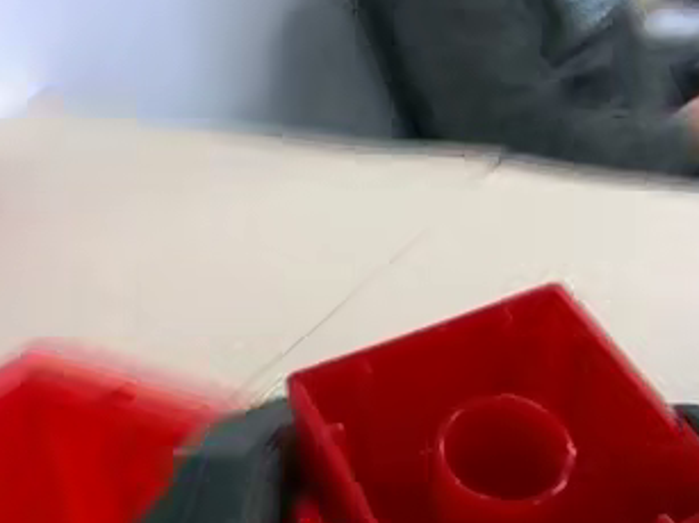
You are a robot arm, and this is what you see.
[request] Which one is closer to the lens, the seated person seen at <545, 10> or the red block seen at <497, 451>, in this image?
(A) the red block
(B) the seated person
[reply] (A) the red block
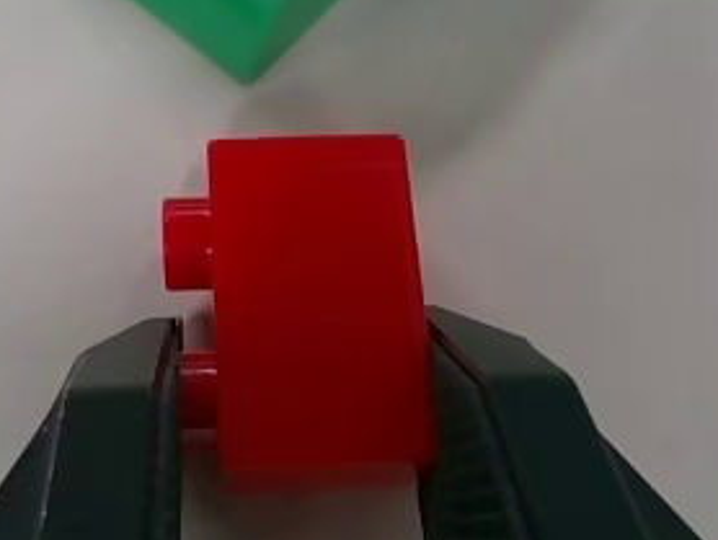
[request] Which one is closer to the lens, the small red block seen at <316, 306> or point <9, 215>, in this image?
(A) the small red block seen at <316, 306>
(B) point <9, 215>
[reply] (A) the small red block seen at <316, 306>
